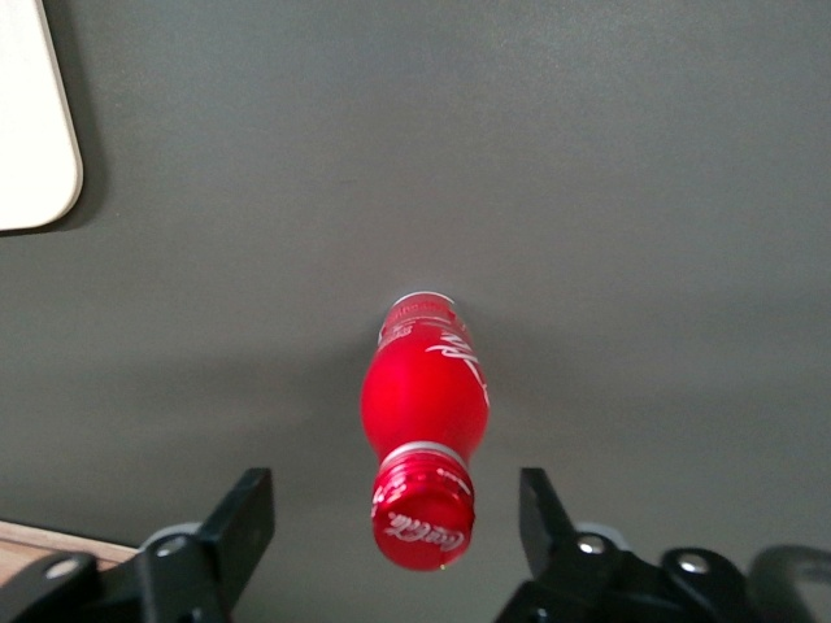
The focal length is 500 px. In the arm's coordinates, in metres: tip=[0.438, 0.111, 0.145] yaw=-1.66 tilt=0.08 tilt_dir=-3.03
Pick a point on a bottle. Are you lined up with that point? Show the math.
Bottle: pixel (425, 390)
Going straight down, the gripper lands at: (390, 484)
Gap right in the picture: about 0.012 m
Gap up in the picture: about 0.027 m
Picture right, in the arm's axes = (cos(yaw), sin(yaw)) = (cos(-1.66), sin(-1.66)) = (-0.089, -0.996)
Picture up, in the arm's axes = (-sin(yaw), cos(yaw)) = (0.996, -0.089)
Move = gap right * picture right + gap up * picture up = 0.012 * (-0.089, -0.996) + 0.027 * (0.996, -0.089) = (0.026, -0.014) m
Goal = tip + move = (0.438, 0.111) + (0.026, -0.014) = (0.464, 0.097) m
Distance to move = sqrt(0.026^2 + (-0.014)^2) = 0.030 m
Lined up (within 0.02 m)? 0.030 >= 0.02, so no
